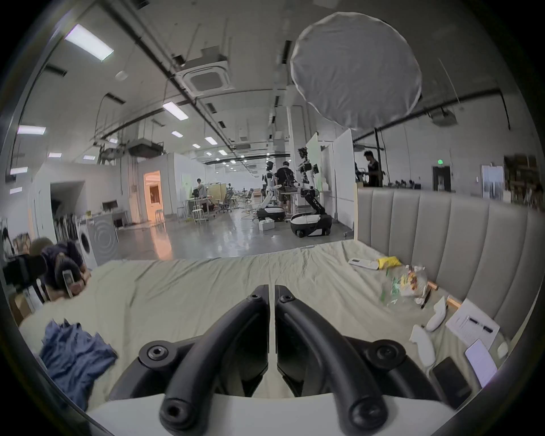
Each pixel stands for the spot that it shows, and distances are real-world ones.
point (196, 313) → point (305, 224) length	228.0 cm.
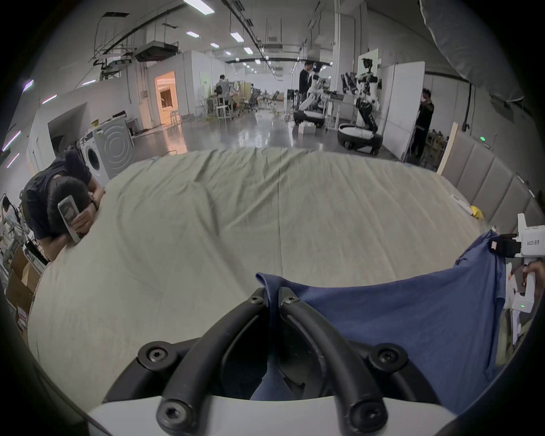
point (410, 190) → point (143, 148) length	472.3 cm.
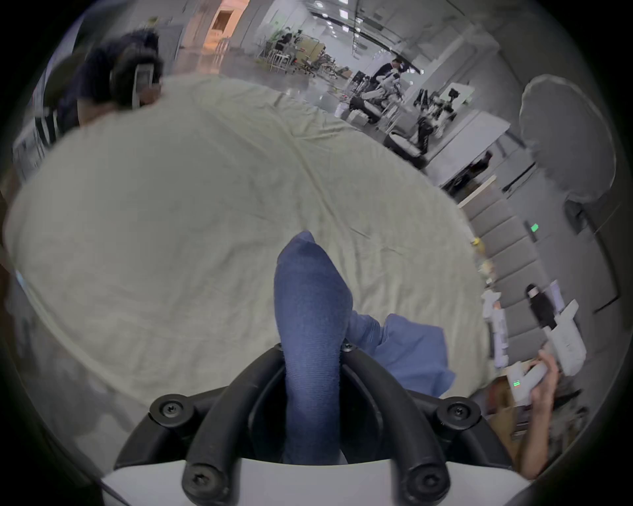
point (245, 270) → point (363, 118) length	351.0 cm.
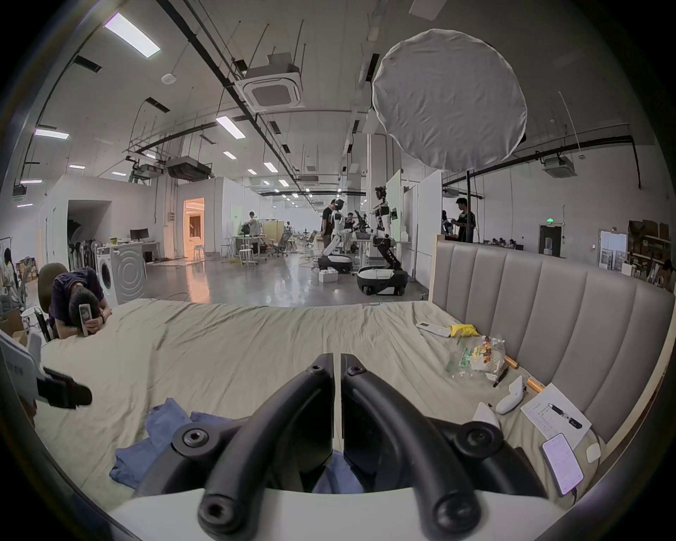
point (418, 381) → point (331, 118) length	736.9 cm.
